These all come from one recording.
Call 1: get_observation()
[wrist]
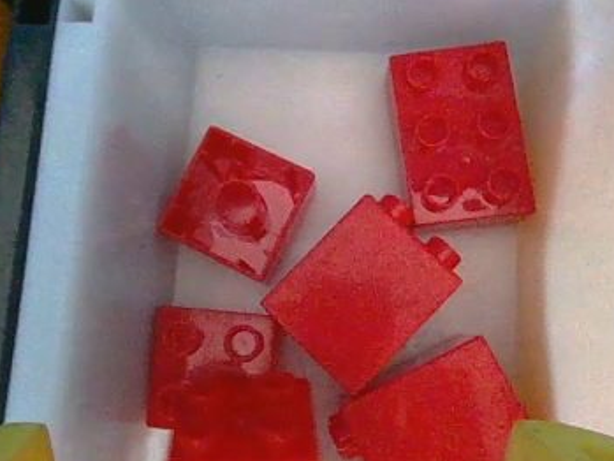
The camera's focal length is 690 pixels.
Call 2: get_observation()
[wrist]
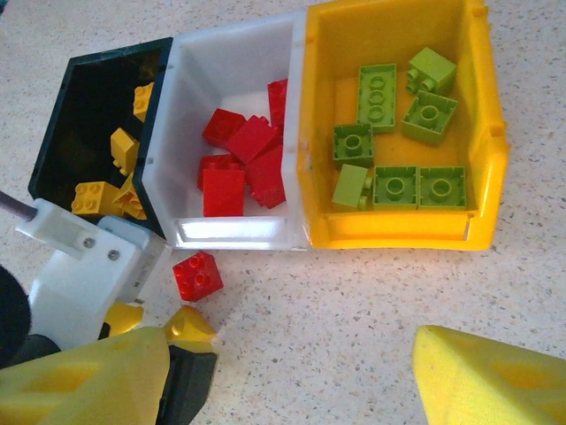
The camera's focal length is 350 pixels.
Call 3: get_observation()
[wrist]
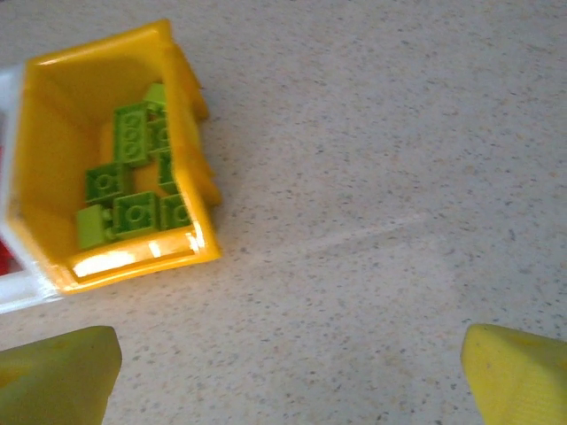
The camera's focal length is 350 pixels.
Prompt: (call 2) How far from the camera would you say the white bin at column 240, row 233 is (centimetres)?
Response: 26.7 centimeters

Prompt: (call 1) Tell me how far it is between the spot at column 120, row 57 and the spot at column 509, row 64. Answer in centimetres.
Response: 10.4 centimeters

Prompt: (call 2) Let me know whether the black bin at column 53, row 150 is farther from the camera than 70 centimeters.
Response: no

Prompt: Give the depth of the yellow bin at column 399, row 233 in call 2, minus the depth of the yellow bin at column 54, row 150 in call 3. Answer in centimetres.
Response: -3.7 centimeters

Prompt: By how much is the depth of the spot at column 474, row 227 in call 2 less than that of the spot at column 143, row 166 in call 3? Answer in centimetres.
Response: 9.1 centimeters

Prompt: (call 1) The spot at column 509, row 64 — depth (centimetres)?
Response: 18.7 centimeters

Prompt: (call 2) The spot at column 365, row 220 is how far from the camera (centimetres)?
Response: 23.4 centimeters

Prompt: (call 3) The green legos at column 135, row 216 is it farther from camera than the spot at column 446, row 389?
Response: yes

